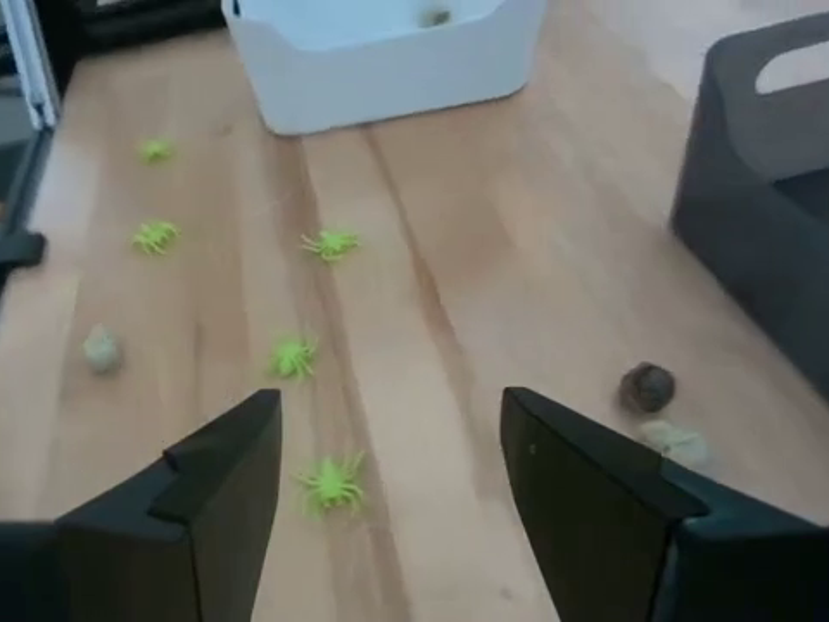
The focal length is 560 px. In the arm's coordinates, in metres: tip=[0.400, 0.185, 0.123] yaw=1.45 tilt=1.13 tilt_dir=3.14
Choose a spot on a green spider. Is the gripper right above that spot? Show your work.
Green spider: at (332, 486)
Where the gripper would land: (445, 585)
Error right in the picture ≈ -0.038 m
Error up in the picture ≈ 0.037 m
Picture right, in the arm's axes = (cos(yaw), sin(yaw)) = (cos(1.45), sin(1.45)) = (0.121, 0.993)
Picture up, in the arm's axes = (-sin(yaw), cos(yaw)) = (-0.993, 0.121)
Move = error right · picture right + error up · picture up = -0.038 · (0.121, 0.993) + 0.037 · (-0.993, 0.121) = (-0.041, -0.033) m
Target = tip + move = (0.400, 0.185) + (-0.041, -0.033) = (0.359, 0.152) m
Length of the move = √((-0.041)² + (-0.033)²) = 0.053 m
Lined up (within 0.02 m)? 0.053 ≥ 0.02, so no
